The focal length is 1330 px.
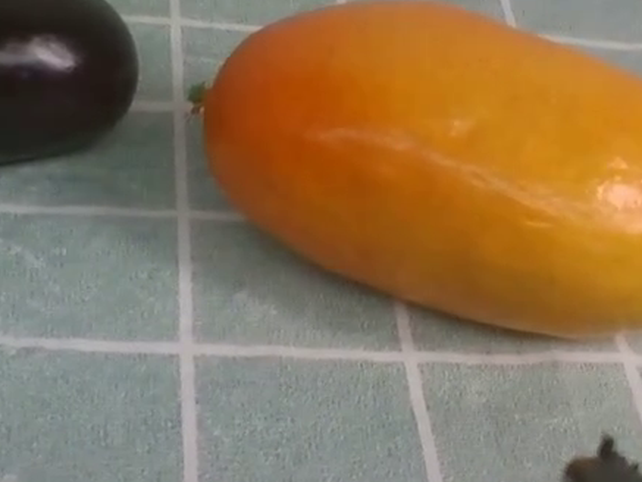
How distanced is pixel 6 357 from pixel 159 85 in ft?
0.330

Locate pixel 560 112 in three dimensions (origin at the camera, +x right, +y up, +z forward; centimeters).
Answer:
(4.8, 2.6, 27.2)

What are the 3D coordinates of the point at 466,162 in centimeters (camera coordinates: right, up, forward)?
(2.8, 1.5, 26.4)

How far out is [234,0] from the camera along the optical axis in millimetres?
378

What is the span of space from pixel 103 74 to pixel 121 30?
0.015 meters

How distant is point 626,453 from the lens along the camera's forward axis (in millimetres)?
278

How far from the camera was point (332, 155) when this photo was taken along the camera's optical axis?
267mm

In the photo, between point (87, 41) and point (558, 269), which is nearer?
point (558, 269)

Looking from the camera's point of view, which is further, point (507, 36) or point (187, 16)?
point (187, 16)

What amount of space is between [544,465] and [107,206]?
4.49 inches

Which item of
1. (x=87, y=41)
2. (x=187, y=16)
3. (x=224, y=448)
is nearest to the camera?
(x=224, y=448)

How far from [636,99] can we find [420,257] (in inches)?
2.28

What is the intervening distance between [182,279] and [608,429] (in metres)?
0.096

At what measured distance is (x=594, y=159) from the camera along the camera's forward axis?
267 mm

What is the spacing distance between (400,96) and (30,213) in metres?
0.091

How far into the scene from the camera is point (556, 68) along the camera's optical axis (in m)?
0.284

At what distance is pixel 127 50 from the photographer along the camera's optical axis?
1.034ft

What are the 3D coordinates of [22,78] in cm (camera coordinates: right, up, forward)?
(-6.7, 3.6, 29.4)

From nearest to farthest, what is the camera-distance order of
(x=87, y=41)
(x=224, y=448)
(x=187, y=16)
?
(x=224, y=448), (x=87, y=41), (x=187, y=16)

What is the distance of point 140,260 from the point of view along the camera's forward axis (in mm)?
296

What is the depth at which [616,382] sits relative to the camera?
29.2 cm

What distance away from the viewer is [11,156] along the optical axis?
307mm
